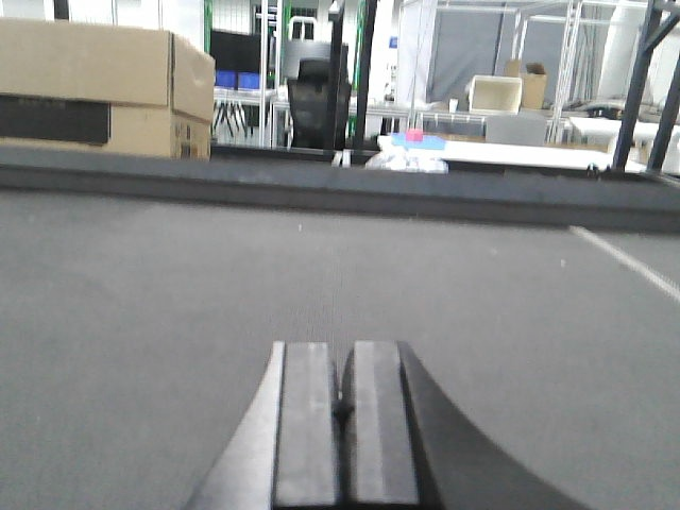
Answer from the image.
closer one? the belt at (213,277) / point (288,487)
Write 'unknown' for anything that's not in the picture.
Answer:
Point (288,487) is closest.
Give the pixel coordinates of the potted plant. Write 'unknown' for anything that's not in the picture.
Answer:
unknown
